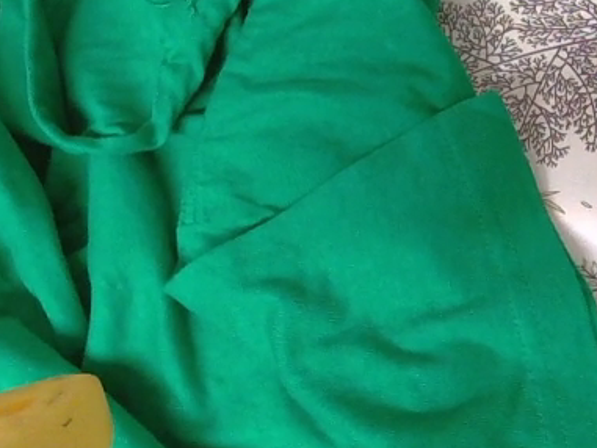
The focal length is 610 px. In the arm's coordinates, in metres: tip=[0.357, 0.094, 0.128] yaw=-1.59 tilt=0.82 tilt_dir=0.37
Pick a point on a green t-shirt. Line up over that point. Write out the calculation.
Green t-shirt: at (187, 158)
Where the gripper would land: (505, 378)
Error right in the image ≈ -0.124 m
Error up in the image ≈ 0.086 m
Image right, in the arm's axes = (cos(yaw), sin(yaw)) = (cos(-1.59), sin(-1.59)) = (-0.019, -1.000)
Image up, in the arm's axes = (-sin(yaw), cos(yaw)) = (1.000, -0.019)
Move = error right × image right + error up × image up = -0.124 × (-0.019, -1.000) + 0.086 × (1.000, -0.019) = (0.088, 0.122) m
Target = tip + move = (0.357, 0.094) + (0.088, 0.122) = (0.445, 0.216) m
Length of the move = √(0.088² + 0.122²) = 0.150 m
Lined up before moving (within 0.02 m)? 0.150 ≥ 0.02, so no
